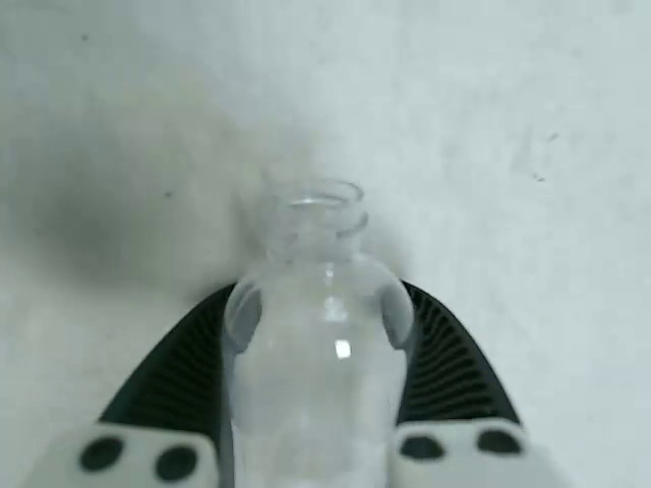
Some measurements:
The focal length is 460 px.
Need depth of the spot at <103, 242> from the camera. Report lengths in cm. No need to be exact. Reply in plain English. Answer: Seen from the camera, the spot at <103, 242> lies at a depth of 13 cm.
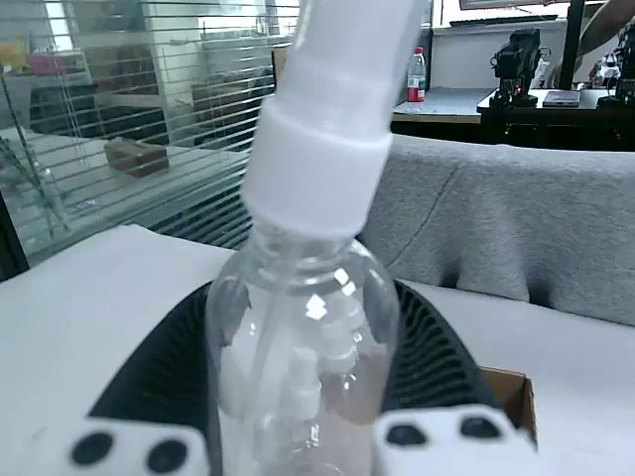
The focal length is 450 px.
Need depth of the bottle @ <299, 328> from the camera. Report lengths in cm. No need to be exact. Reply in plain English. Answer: Seen from the camera, the bottle @ <299, 328> lies at a depth of 10 cm.
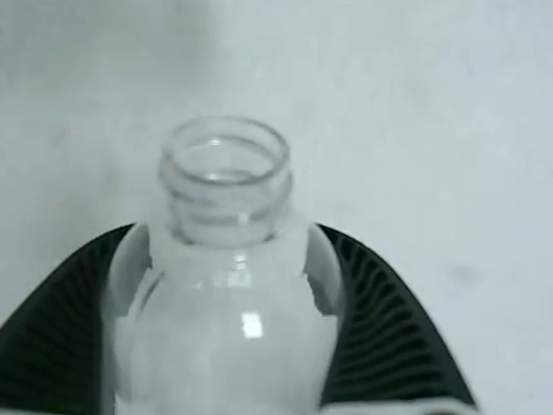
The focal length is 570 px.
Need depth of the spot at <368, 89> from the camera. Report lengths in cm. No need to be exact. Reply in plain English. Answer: Seen from the camera, the spot at <368, 89> lies at a depth of 17 cm.
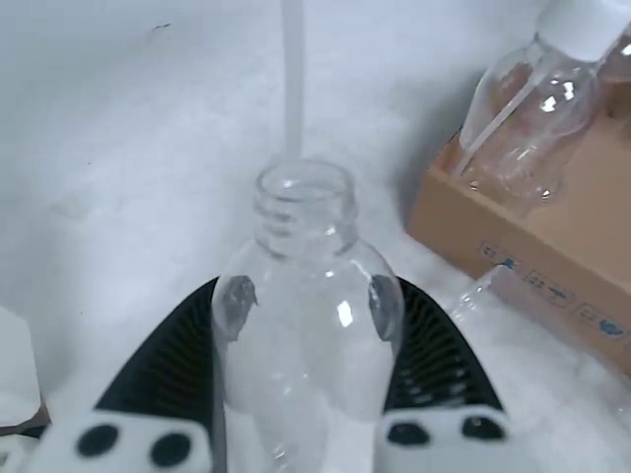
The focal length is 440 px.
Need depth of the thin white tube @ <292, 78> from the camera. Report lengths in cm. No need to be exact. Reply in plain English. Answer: Seen from the camera, the thin white tube @ <292, 78> lies at a depth of 35 cm.
